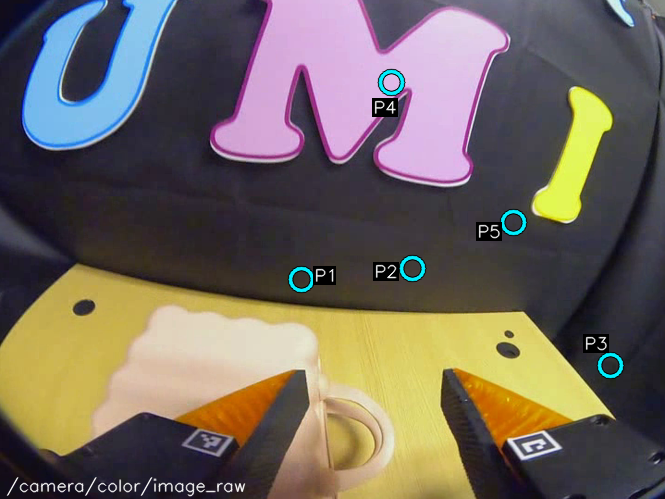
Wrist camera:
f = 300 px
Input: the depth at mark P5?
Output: roughly 431 mm
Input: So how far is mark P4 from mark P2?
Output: roughly 326 mm
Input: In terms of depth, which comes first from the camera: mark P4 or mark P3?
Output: mark P4
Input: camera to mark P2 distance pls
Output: roughly 482 mm
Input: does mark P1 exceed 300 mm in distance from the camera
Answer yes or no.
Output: yes
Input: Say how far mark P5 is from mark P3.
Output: roughly 694 mm
